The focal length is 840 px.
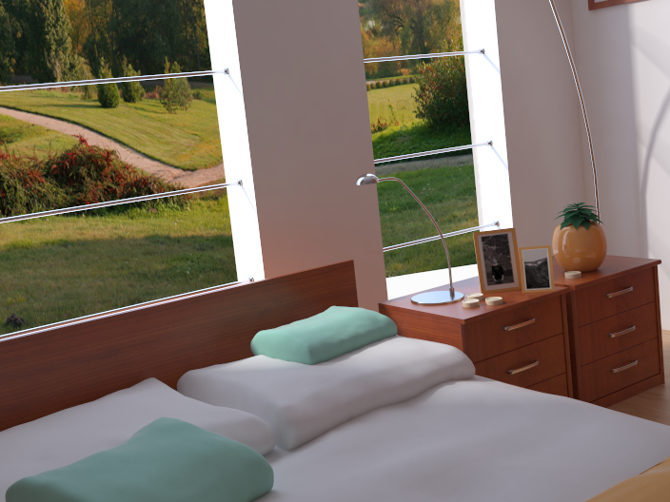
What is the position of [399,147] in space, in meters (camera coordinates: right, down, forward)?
(0.40, -0.64, 5.28)

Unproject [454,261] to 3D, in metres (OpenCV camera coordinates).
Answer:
(0.76, 0.07, 5.47)

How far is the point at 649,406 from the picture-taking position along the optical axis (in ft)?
9.09

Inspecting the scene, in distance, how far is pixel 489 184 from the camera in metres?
3.56

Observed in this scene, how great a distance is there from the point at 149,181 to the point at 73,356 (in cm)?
264

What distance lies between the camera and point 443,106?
17.4 ft

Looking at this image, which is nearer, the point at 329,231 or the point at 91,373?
the point at 91,373

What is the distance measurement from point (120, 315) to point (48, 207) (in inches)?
94.8

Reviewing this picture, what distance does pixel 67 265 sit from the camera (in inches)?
178

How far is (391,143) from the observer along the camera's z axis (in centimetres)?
526

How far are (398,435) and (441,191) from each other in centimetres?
359

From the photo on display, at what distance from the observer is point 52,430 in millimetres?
1914

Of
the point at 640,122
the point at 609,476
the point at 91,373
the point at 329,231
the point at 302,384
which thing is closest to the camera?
the point at 609,476

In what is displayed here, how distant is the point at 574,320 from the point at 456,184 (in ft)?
9.22

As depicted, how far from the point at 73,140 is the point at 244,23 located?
2.11 meters

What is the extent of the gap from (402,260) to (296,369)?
3.28 metres

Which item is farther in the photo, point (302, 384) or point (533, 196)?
point (533, 196)

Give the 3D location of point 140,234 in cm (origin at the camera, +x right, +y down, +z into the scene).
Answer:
(-110, -9, 472)

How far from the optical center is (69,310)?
4544 millimetres

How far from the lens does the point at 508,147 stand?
3458 mm

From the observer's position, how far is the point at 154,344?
2.33 m

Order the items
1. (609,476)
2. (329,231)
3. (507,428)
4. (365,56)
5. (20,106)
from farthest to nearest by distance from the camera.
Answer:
(365,56) > (20,106) > (329,231) > (507,428) > (609,476)

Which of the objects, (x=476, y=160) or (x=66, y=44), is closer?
(x=476, y=160)
